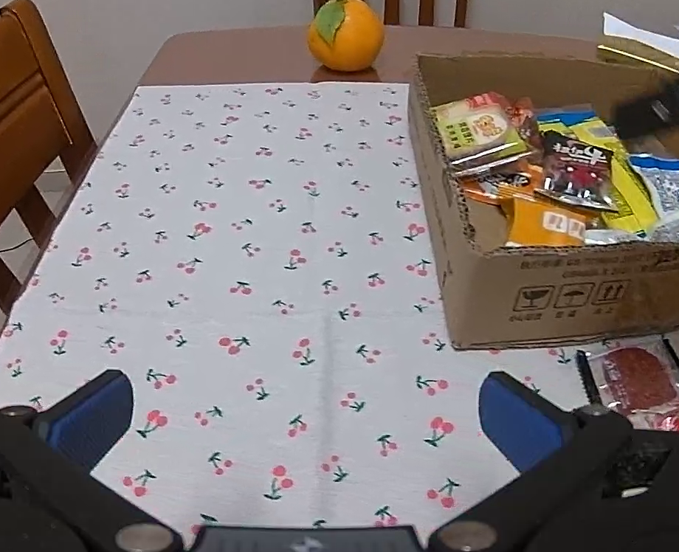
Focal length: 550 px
Between the surface at x=178, y=311 and the surface at x=351, y=266, what's the distance? No need to be exact. -> 112 millimeters.
What is the true 3D distance from the surface at x=650, y=525 to the surface at x=43, y=119? No need to be exact. -> 538 millimeters.
What distance separates the surface at x=269, y=325 from the camera? No need to be exact. -> 318 millimeters.
Work out which of the surface at x=649, y=356 and the surface at x=351, y=266 is closer to the camera. -> The surface at x=649, y=356.
